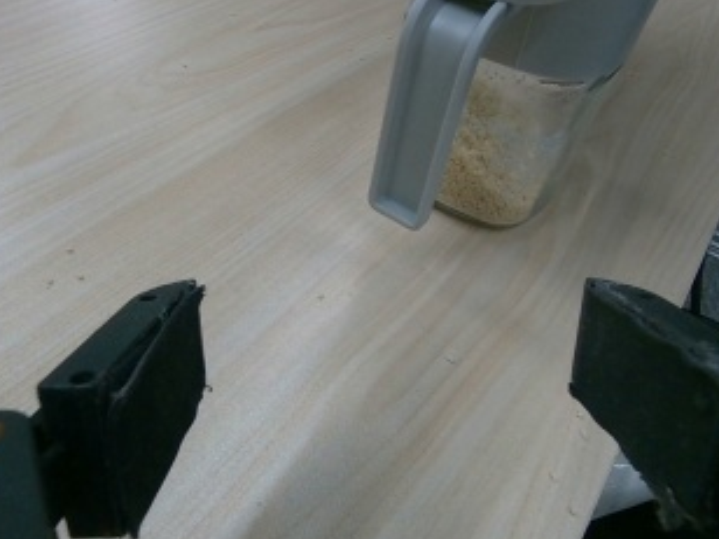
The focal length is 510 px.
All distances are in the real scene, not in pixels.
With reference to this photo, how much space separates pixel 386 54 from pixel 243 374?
215mm

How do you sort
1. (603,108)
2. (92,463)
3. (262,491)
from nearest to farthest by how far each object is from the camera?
1. (92,463)
2. (262,491)
3. (603,108)

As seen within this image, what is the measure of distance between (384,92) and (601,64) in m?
0.131

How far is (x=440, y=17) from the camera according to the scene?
137 millimetres

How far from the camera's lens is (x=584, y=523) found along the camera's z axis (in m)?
0.139

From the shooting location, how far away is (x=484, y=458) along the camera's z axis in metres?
0.148

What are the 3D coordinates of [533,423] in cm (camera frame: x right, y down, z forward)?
(5.3, 4.7, 15.6)

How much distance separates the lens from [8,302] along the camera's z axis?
165 mm

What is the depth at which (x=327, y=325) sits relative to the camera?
17.2 centimetres

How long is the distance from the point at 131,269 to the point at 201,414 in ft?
0.207

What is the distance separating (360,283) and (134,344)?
118 millimetres

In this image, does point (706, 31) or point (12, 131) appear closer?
point (12, 131)

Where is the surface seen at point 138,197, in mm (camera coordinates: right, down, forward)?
(-89, -29, 202)

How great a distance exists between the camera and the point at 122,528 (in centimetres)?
6.7

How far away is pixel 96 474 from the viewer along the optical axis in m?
0.064

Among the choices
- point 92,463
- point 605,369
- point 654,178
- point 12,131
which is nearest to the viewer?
point 92,463

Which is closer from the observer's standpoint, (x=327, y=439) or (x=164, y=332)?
(x=164, y=332)

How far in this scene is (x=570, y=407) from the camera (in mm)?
162

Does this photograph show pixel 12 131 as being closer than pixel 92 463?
No

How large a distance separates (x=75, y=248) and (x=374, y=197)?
110 mm

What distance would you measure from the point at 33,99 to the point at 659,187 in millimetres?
297

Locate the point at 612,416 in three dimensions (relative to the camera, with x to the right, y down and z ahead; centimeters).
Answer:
(4.1, 2.4, 8.3)

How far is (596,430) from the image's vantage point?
15.7cm
